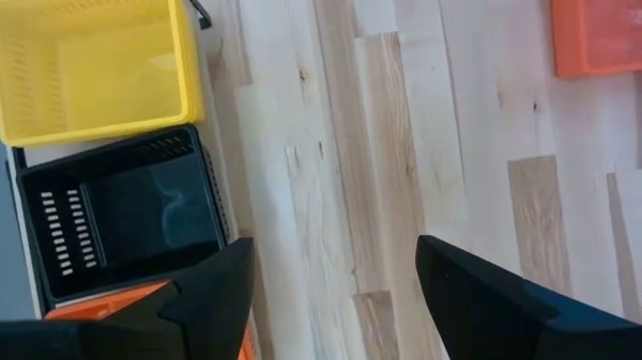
The orange basket @ (x=595, y=21) stays put; if you carried the yellow basket @ (x=93, y=55) there, would you move it right or left across the image?
(A) left
(B) right
-> B
down or up in the image to keep the gripper away from the yellow basket @ (x=93, y=55)?
(A) up
(B) down
-> B
in this photo, which way does the orange basket @ (x=595, y=21) have to slide to end up at the black basket @ (x=124, y=215): right or left?
(A) right
(B) left
-> B
To steer the gripper away from the orange basket @ (x=595, y=21), which vertical direction in the image is correct?
(A) up
(B) down
-> B
Vertically in the image, from the yellow basket @ (x=93, y=55) to the black basket @ (x=124, y=215): up or down?
(A) up
(B) down
-> B
